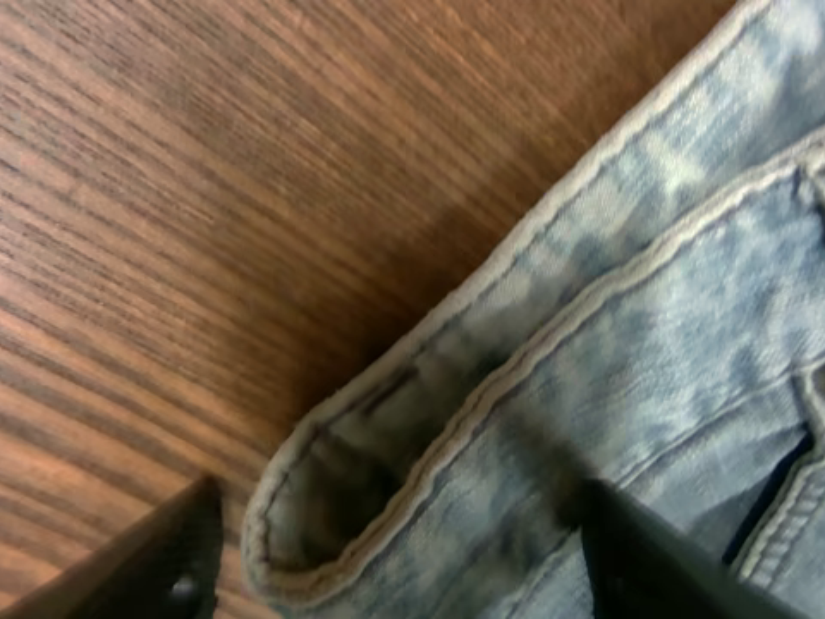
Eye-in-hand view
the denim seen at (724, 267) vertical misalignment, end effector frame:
41 mm up.
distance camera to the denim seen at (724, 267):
83 mm.
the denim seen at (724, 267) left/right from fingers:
49 mm right.
